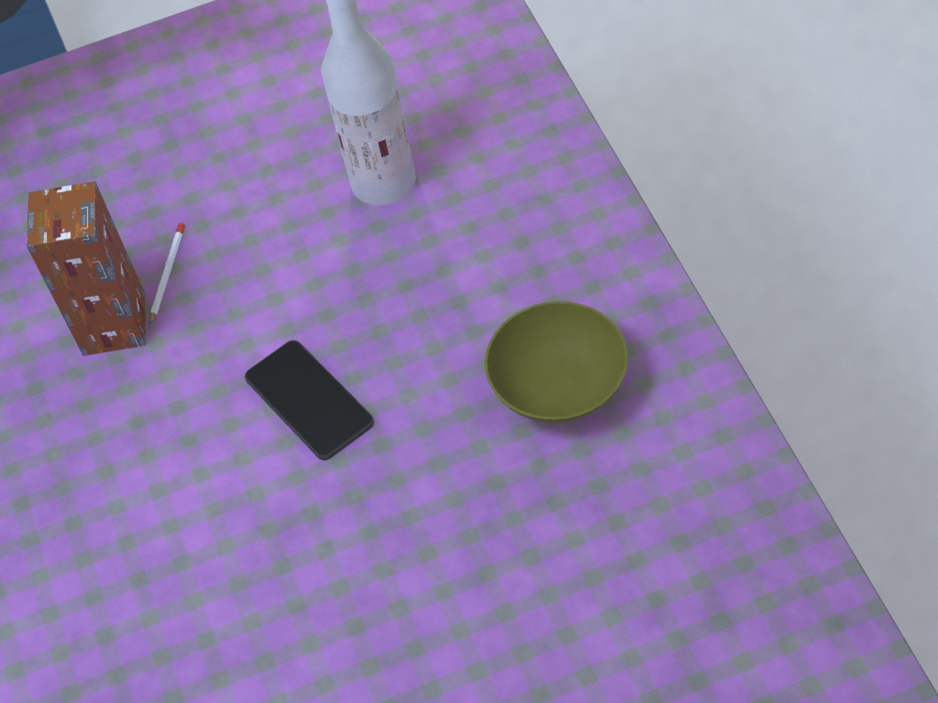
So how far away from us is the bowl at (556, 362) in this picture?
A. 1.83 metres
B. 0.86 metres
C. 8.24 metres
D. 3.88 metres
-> A
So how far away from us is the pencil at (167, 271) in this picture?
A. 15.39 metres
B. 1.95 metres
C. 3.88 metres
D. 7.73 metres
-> B
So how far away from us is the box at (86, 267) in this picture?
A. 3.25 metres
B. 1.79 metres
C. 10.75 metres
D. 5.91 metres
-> B
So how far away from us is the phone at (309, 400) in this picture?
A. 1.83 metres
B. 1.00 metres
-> A
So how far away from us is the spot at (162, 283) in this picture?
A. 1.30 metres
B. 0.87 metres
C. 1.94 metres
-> C
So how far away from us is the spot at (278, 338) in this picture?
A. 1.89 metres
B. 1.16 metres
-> A
